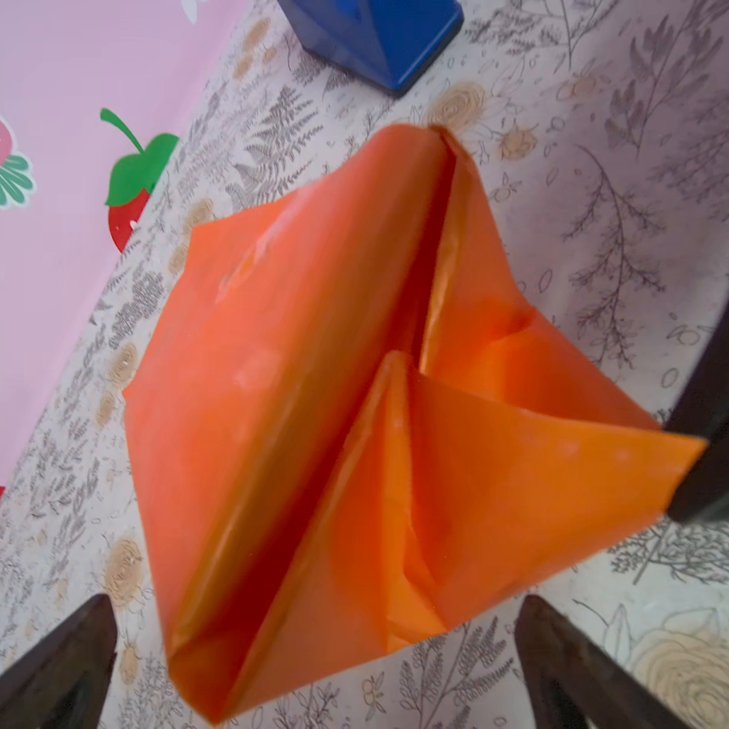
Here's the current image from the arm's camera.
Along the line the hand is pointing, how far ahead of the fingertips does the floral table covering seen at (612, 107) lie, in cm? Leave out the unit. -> 16.6
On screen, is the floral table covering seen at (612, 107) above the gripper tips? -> yes
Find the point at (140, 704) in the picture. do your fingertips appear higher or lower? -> higher
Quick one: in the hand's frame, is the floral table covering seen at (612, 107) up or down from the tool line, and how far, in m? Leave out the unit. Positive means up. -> 0.108
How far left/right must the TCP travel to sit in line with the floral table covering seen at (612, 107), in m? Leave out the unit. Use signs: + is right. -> 0.139
